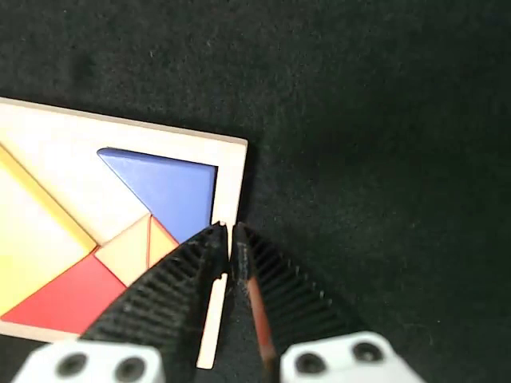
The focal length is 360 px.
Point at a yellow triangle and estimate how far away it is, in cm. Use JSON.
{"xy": [124, 254], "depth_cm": 16.2}
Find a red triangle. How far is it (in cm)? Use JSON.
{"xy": [73, 299], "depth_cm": 17.1}
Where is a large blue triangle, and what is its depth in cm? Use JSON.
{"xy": [174, 187], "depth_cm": 15.0}
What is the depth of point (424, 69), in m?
0.136
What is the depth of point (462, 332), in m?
0.179
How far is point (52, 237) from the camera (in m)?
0.160
